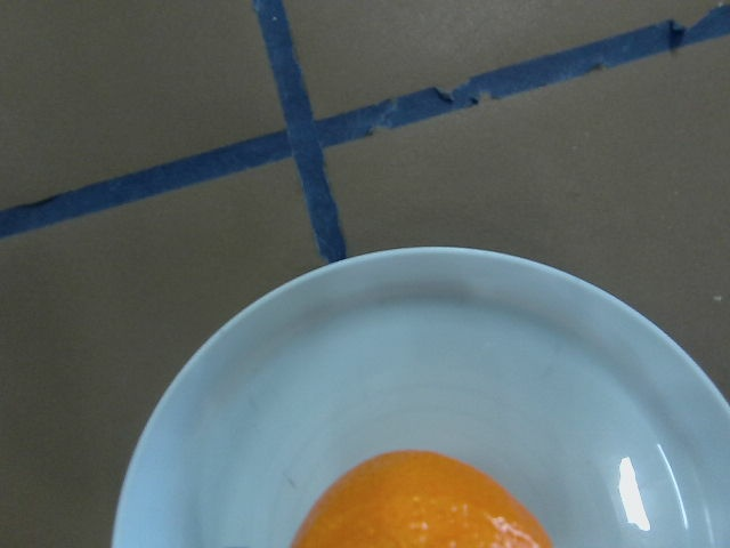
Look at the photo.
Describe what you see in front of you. I see a pale blue-white dish with a round orange fruit in it, partly cut off by the bottom of the view. The dish sits on a flat, brownish surface. Strips of worn blue tape cross each other on that surface.
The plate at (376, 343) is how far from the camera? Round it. About 17 cm.
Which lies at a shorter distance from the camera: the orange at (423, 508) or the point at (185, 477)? The orange at (423, 508).
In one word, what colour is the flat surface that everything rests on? Brown
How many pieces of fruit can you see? I can see one piece of fruit.
